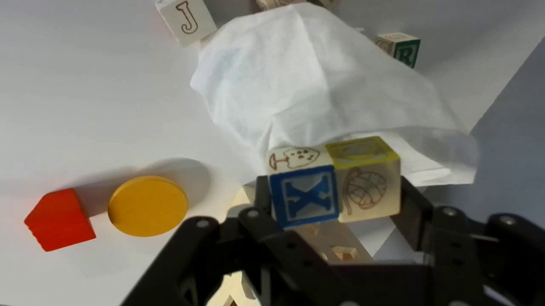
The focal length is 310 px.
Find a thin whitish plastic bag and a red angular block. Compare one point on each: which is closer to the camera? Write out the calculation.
Thin whitish plastic bag: pixel (306, 80), depth ≈ 15.7 cm
Red angular block: pixel (61, 221), depth ≈ 26.2 cm
Comparison: 15.7 < 26.2
Closer to the camera: thin whitish plastic bag
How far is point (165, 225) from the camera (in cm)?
32.0
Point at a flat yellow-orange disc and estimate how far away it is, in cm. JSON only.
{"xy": [147, 207], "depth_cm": 30.1}
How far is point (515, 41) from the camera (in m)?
0.381
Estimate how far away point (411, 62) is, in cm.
30.8
